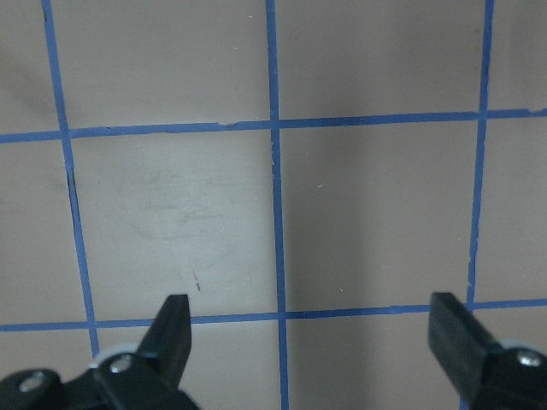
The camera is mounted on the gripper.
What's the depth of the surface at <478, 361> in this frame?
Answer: Around 10.8 centimetres.
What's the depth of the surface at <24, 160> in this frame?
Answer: Around 45.7 centimetres.
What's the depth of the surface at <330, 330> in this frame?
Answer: Around 51.1 centimetres.
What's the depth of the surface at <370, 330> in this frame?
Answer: Around 51.2 centimetres.
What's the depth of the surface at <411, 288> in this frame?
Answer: Around 50.1 centimetres.
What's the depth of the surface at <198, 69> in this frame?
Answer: Around 44.1 centimetres.
